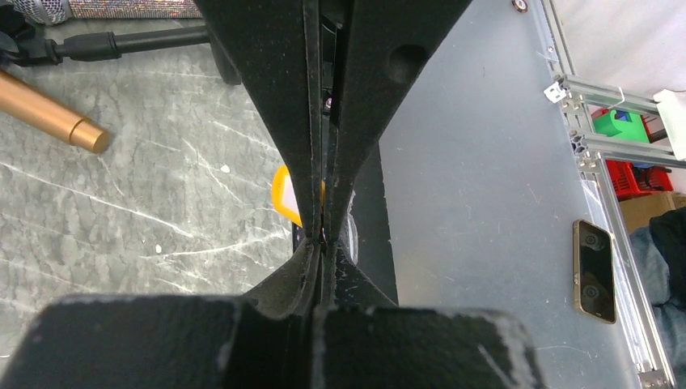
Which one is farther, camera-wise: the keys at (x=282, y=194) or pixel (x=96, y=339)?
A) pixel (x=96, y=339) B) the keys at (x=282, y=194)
B) the keys at (x=282, y=194)
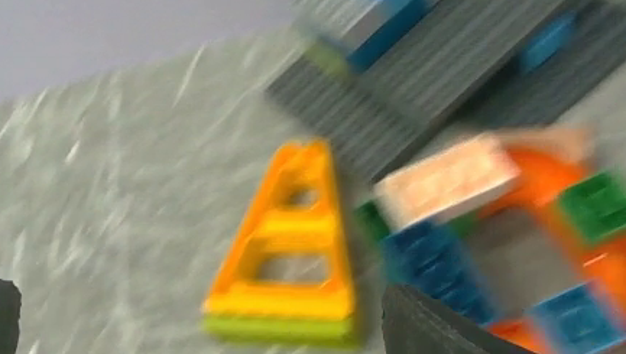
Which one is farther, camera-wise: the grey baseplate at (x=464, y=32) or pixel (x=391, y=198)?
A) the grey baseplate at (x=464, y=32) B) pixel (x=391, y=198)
A) the grey baseplate at (x=464, y=32)
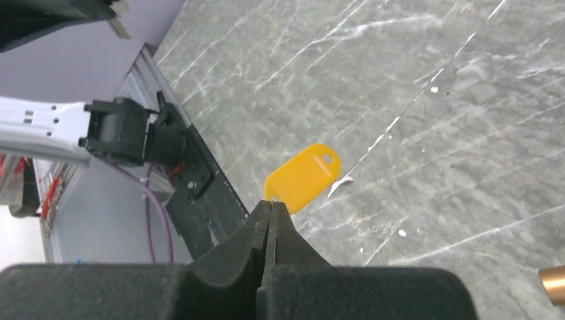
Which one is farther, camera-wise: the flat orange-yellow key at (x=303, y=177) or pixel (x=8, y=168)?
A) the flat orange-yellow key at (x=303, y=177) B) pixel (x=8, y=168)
B) pixel (x=8, y=168)
